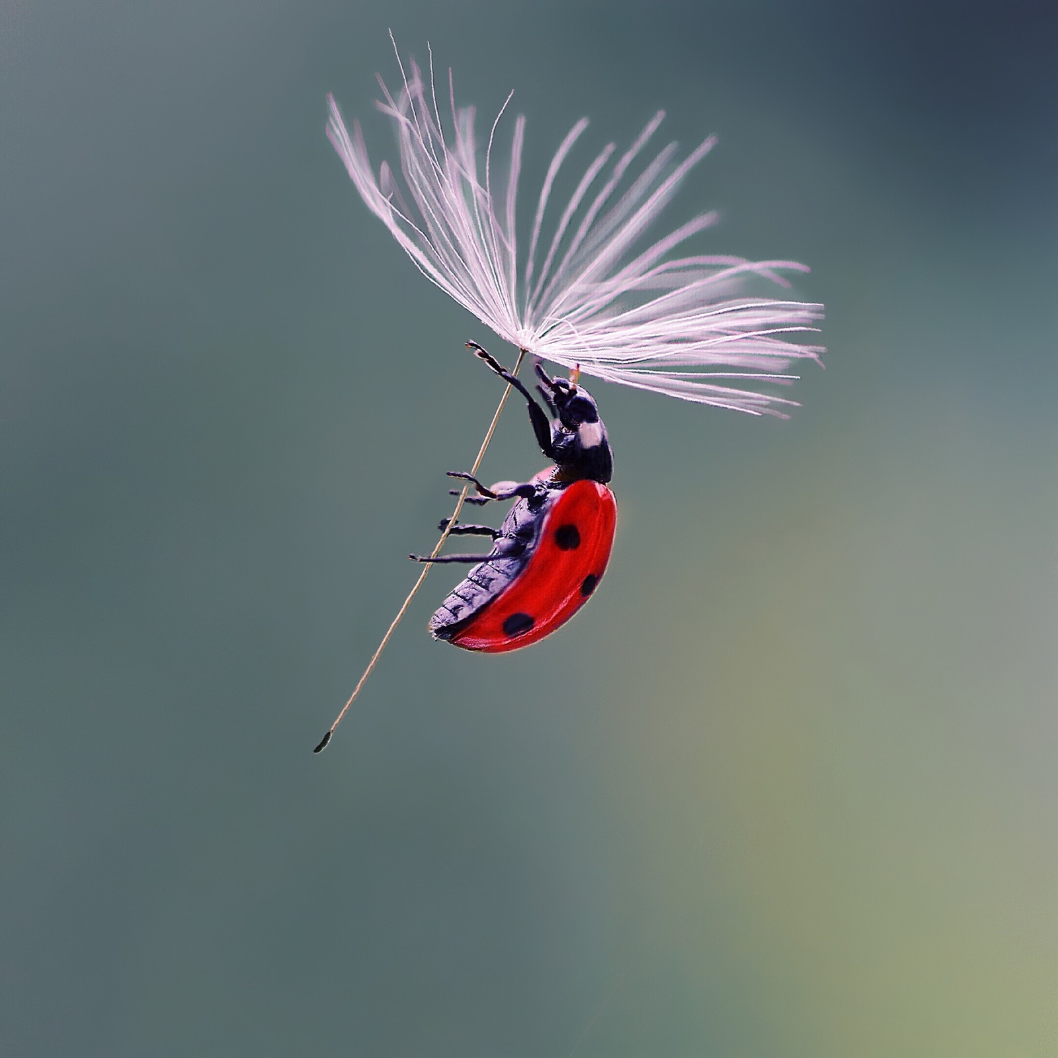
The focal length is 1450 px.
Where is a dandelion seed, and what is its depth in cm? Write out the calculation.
Position in the image: (574, 273)
Edges: (331, 120), (786, 400)
Apparent span = √((786 - 331)² + (400 - 120)²) = 534 px
Real span ≈ 1.4 cm
Distance from the camera = focal length × real span / apparent span = 1450 × 1.4 / 534 = 3.8 cm
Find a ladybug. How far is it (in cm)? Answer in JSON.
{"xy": [535, 528], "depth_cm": 3.5}
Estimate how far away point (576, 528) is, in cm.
3.5
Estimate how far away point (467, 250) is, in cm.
3.6
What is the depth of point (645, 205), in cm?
3.7
